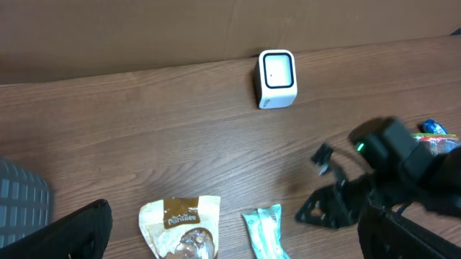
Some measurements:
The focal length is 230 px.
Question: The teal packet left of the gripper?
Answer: no

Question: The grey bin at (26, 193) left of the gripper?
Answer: yes

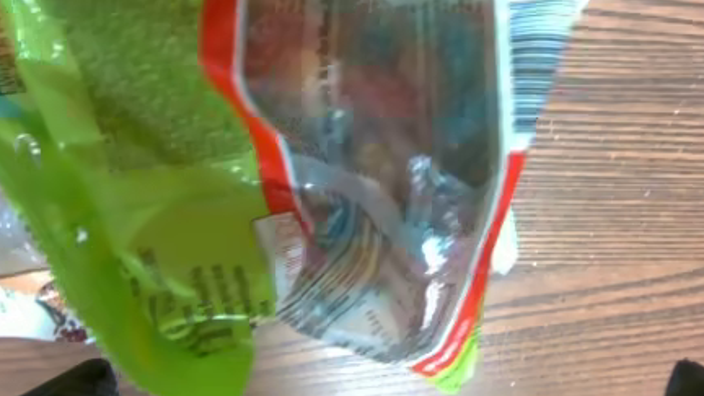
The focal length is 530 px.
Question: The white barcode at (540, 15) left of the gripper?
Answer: no

